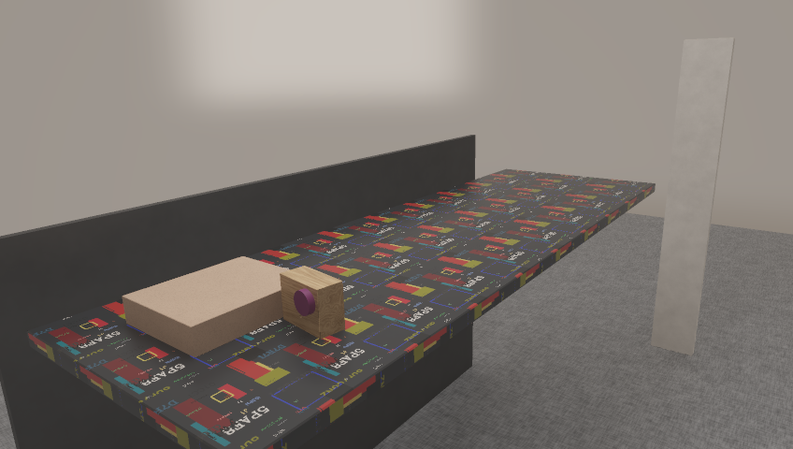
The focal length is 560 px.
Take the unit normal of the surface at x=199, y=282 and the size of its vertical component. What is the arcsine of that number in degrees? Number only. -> 90
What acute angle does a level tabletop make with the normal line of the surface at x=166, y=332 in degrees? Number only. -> 0
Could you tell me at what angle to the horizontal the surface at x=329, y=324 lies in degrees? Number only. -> 90
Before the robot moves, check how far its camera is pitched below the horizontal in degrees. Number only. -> 16
